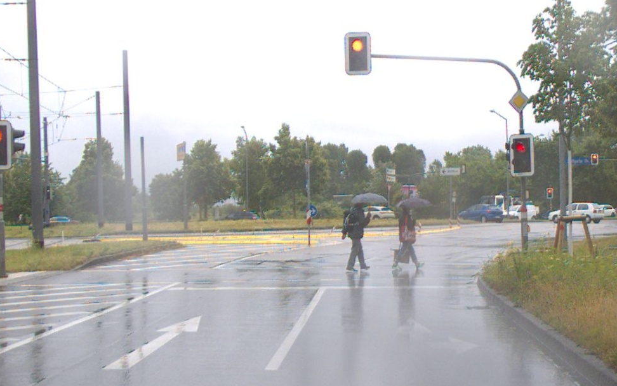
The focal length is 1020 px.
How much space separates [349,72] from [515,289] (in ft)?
35.4

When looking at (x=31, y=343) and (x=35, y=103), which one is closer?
(x=31, y=343)

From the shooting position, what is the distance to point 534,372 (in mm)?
24543

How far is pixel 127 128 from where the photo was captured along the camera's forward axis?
52.4m

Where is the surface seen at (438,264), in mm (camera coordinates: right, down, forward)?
(7927, 4148, 62212)

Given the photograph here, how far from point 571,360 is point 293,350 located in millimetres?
3038

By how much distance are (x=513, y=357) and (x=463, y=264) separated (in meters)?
46.2

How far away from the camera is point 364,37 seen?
83.7 feet

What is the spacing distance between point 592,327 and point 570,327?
411 millimetres

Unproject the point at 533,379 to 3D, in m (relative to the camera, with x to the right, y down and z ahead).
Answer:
(5.45, 4.31, 24.36)

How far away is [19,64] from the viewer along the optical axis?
32.2 m

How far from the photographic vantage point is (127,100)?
52.5m

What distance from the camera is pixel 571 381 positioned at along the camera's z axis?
10877mm

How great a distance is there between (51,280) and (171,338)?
414 inches

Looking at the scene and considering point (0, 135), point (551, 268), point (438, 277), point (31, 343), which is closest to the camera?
point (31, 343)

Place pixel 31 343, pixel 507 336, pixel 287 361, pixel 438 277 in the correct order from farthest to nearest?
pixel 438 277, pixel 507 336, pixel 31 343, pixel 287 361

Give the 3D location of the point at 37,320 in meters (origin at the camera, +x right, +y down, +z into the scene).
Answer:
(-3.75, 1.71, 14.79)

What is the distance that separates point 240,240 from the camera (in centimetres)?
4356

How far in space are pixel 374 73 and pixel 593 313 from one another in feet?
45.8

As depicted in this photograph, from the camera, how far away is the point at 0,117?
22.8 m

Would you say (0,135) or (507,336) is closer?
(507,336)

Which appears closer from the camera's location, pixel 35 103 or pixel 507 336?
pixel 507 336

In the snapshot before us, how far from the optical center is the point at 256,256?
31.6 meters
